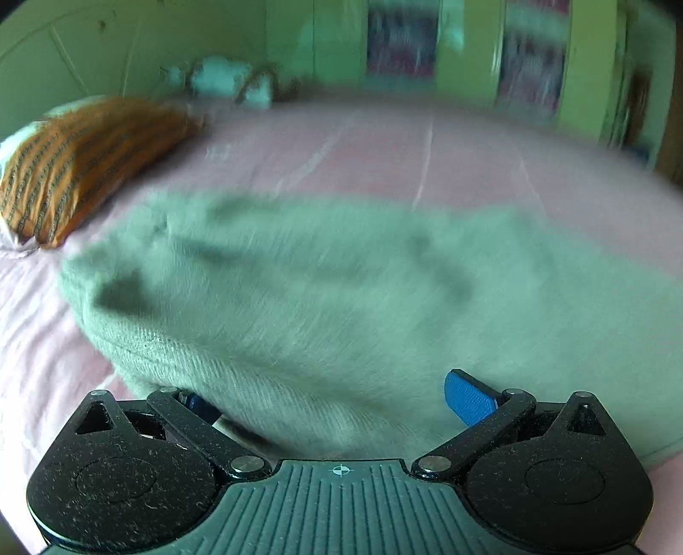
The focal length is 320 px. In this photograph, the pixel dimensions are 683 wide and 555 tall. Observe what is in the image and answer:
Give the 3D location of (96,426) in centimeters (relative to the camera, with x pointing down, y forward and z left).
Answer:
(3.9, 6.9, 7.2)

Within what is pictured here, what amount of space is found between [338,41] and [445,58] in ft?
1.95

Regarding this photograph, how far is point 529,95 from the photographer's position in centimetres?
129.8

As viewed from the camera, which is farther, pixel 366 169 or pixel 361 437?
pixel 366 169

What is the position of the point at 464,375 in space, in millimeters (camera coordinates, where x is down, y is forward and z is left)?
(35, 129, -55)

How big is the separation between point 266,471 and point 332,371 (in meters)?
0.09

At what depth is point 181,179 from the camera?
38.4 cm

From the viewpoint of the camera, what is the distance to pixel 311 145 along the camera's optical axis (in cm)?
45.0

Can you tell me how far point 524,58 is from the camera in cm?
115.5

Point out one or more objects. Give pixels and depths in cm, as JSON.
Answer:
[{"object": "pants", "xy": [341, 290], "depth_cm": 19.4}, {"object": "pink bed", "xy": [384, 144], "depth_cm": 45.3}]

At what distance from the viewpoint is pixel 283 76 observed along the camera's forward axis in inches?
31.61

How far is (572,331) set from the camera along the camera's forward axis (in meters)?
0.17

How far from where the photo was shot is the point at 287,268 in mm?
198

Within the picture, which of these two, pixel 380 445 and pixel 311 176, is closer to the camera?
pixel 380 445

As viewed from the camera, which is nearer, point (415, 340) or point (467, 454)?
point (467, 454)

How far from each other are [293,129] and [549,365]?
0.54m

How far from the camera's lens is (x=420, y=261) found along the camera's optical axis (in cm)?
21.3

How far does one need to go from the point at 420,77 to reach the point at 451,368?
1.82 metres
